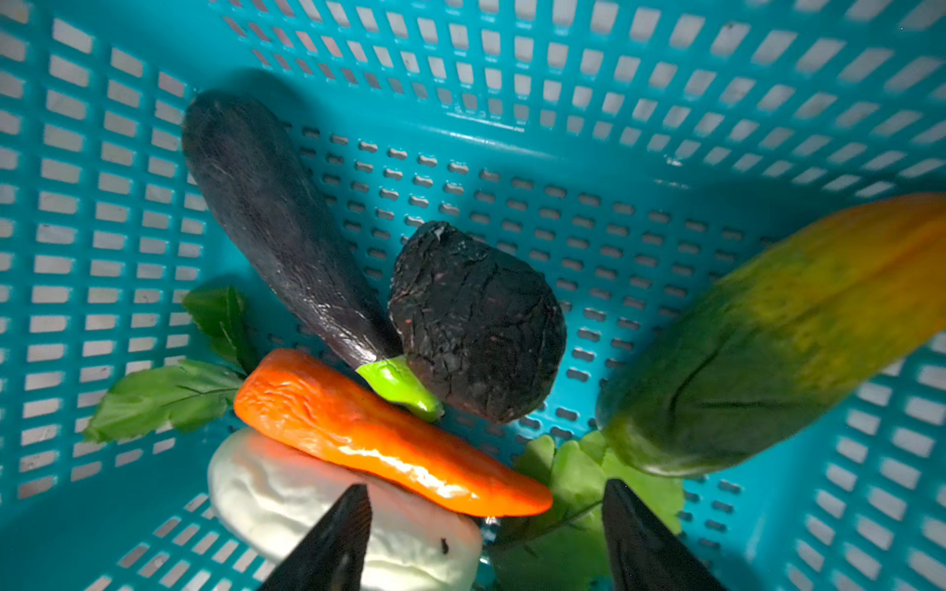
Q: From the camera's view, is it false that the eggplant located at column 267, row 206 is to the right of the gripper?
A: yes
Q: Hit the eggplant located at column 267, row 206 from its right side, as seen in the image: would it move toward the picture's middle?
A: no
